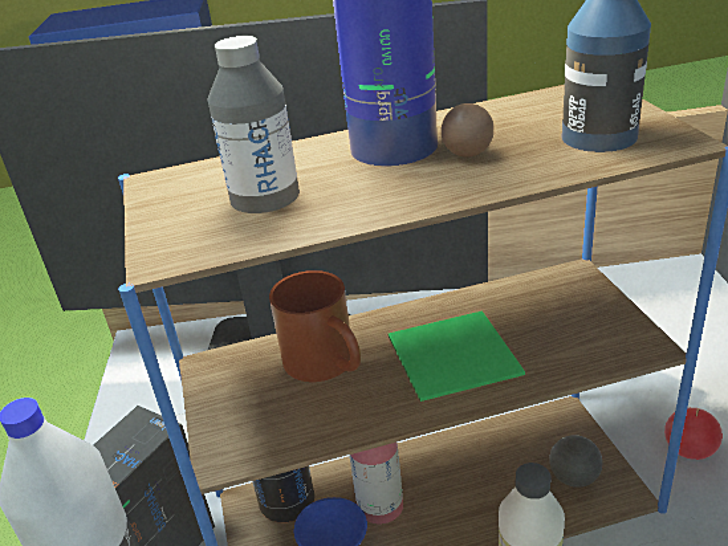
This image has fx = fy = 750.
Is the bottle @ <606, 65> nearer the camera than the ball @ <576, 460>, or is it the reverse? the bottle
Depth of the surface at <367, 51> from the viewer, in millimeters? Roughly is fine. 573 mm
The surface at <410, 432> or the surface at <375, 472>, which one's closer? the surface at <410, 432>
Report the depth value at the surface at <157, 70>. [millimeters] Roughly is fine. 873 mm
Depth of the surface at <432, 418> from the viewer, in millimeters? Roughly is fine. 668 mm
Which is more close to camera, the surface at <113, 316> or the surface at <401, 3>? the surface at <401, 3>
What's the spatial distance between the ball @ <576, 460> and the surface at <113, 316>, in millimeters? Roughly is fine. 740 mm
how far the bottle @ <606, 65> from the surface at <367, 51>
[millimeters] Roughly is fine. 178 mm
